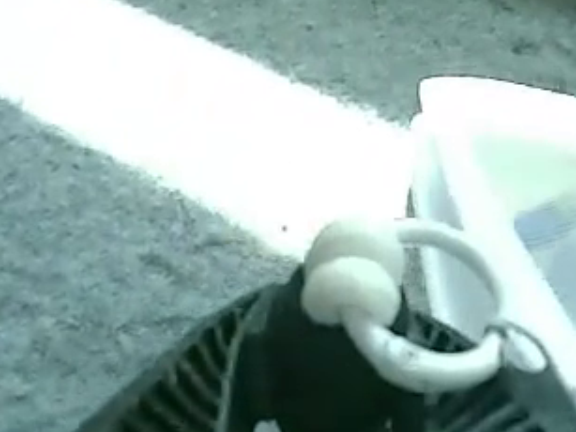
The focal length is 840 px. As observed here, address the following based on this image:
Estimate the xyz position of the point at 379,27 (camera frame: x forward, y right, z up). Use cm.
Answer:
(35.9, 3.9, 8.2)

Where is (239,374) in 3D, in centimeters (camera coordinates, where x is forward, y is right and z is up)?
(10.9, -0.6, -2.0)

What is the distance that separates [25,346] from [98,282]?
0.090 ft

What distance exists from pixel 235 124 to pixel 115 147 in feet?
0.14

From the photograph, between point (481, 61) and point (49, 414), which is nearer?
point (49, 414)

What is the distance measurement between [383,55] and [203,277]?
13.3cm

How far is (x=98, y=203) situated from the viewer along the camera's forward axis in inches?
11.32

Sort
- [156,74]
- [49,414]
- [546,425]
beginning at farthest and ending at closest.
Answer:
[156,74]
[49,414]
[546,425]

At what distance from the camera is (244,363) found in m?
0.11

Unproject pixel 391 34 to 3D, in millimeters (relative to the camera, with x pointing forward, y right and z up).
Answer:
(356, 44, 78)

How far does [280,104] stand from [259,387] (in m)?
0.22

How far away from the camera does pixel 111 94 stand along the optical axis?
0.33 m

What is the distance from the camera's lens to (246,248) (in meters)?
0.28

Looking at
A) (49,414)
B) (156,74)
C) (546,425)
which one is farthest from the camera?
(156,74)

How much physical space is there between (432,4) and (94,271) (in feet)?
0.64

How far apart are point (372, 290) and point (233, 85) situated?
242mm

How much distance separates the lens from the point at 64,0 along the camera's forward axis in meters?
0.37

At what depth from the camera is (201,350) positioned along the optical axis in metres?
0.11

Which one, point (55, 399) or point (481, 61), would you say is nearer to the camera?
point (55, 399)

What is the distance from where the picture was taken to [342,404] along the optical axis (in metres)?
0.11

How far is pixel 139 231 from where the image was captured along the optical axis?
0.28 m

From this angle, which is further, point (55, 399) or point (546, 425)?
point (55, 399)

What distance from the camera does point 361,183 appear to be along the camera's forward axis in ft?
0.97
